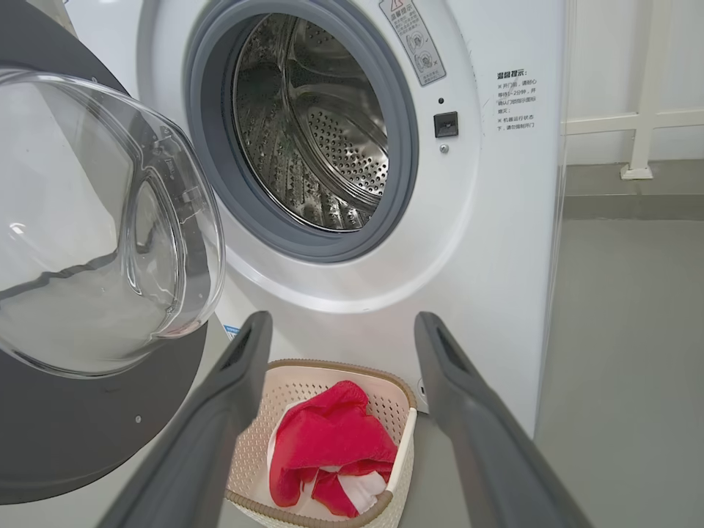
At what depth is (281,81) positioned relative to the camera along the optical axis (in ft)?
2.36

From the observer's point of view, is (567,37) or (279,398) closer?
(567,37)

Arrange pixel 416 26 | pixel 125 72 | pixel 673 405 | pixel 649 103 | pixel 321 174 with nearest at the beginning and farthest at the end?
1. pixel 416 26
2. pixel 125 72
3. pixel 673 405
4. pixel 321 174
5. pixel 649 103

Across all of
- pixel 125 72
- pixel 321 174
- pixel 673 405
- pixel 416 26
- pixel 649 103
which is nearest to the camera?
pixel 416 26

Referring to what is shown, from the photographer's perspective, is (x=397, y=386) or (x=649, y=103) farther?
(x=649, y=103)

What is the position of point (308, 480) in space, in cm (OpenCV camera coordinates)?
(-5.9, 29.1, 47.9)

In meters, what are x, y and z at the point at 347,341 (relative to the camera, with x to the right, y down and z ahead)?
(-0.009, 0.125, 0.584)

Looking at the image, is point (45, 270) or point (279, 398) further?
point (279, 398)

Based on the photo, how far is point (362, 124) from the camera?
0.79m

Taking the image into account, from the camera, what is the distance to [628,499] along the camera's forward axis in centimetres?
45.6

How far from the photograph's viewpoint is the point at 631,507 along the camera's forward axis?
0.45 meters

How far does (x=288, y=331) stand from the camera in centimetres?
64.7

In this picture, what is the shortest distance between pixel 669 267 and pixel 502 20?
814mm

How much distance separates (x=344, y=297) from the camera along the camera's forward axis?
0.56m

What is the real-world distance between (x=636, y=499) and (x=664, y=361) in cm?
26.6

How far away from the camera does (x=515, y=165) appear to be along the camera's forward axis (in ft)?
1.10

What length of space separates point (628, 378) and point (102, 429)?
0.74 meters

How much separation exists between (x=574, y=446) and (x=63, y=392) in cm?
62.9

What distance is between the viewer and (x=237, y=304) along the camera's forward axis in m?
0.68

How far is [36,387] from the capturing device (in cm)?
26.0

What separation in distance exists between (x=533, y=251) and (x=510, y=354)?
149 millimetres

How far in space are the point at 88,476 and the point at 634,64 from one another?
136.6cm

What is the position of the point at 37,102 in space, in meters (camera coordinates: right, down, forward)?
(-0.263, -0.135, 0.278)
